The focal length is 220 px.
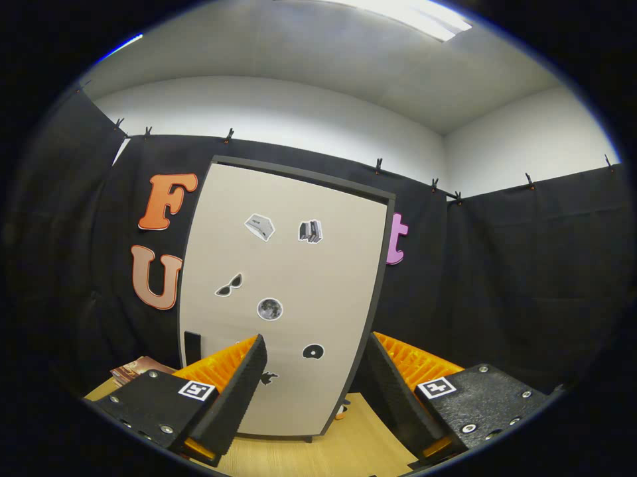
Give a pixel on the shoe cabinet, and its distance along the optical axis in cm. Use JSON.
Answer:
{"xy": [288, 291], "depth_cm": 36.5}

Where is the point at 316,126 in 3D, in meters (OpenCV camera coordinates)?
(-0.012, -0.804, 1.197)

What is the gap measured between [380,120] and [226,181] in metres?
1.44

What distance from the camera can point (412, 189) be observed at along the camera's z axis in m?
1.12

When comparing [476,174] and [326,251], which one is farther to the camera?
[476,174]

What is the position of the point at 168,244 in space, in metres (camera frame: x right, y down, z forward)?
(-0.682, 0.022, 0.824)

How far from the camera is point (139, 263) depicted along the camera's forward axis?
76.5 centimetres

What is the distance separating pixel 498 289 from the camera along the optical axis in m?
0.66

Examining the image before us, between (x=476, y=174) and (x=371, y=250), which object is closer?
(x=371, y=250)

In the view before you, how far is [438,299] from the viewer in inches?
38.67

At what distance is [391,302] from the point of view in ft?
3.30

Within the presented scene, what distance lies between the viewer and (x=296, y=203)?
0.39 metres

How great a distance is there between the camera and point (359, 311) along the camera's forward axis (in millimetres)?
389

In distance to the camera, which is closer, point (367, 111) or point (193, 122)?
point (193, 122)

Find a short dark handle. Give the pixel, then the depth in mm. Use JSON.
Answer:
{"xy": [192, 348], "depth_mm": 304}

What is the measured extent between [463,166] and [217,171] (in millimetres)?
1495

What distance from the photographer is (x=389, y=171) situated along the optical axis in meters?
1.20

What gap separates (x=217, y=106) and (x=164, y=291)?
51.59 inches

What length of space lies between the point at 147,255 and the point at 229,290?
78.1 centimetres
